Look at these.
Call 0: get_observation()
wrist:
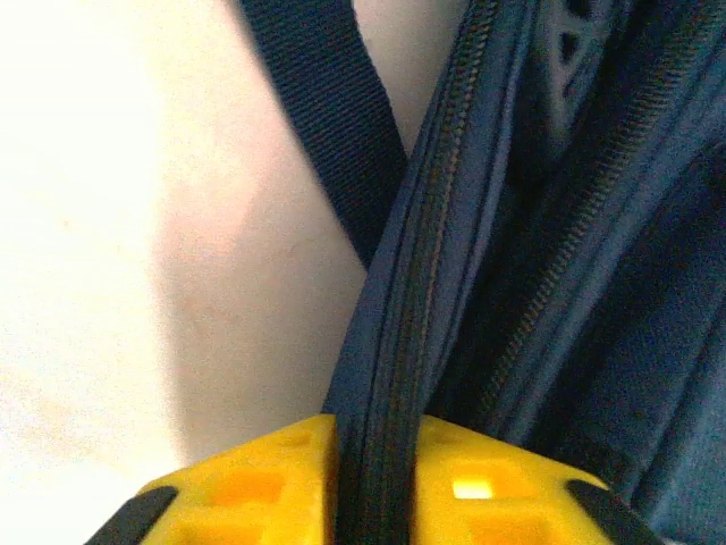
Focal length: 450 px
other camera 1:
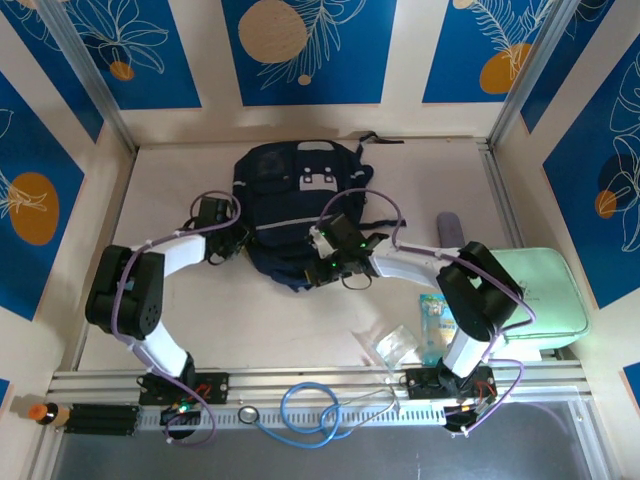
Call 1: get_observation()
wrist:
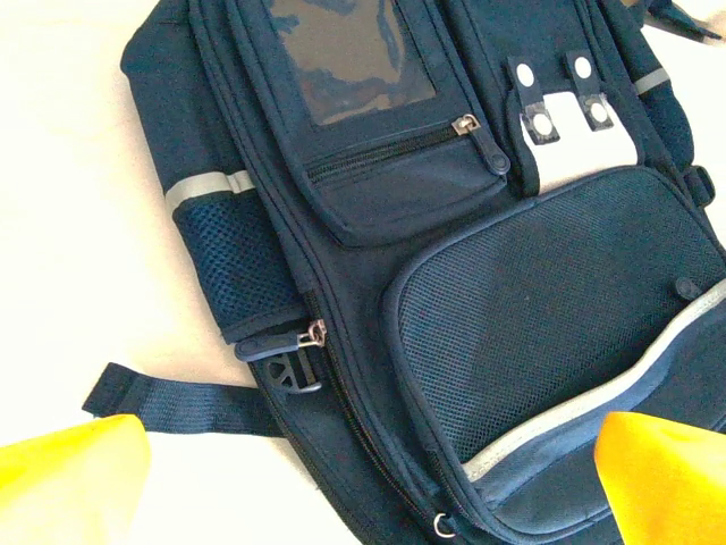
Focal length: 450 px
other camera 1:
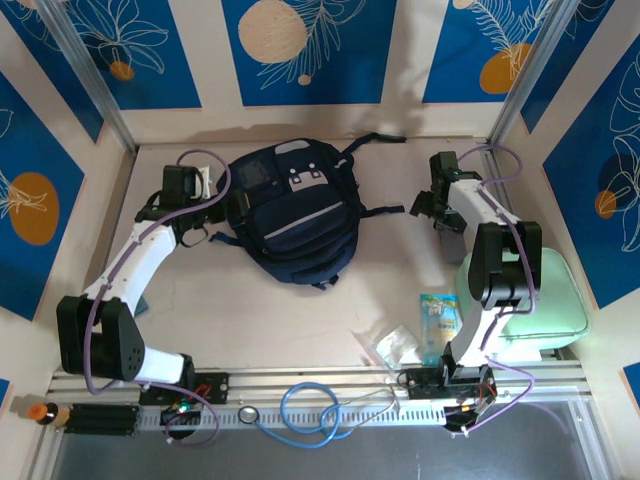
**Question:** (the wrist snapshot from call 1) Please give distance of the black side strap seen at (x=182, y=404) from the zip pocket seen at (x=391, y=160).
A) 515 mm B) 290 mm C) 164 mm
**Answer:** C

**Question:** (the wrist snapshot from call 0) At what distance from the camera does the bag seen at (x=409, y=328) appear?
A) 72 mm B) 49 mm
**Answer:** A

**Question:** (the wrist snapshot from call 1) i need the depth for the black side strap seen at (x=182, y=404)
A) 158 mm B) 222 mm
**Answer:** B

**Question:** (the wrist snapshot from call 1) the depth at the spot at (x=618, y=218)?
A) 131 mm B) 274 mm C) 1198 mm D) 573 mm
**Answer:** B

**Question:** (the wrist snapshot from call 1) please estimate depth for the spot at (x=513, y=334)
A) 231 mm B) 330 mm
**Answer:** A

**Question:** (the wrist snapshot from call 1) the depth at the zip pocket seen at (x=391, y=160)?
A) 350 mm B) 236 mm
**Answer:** B

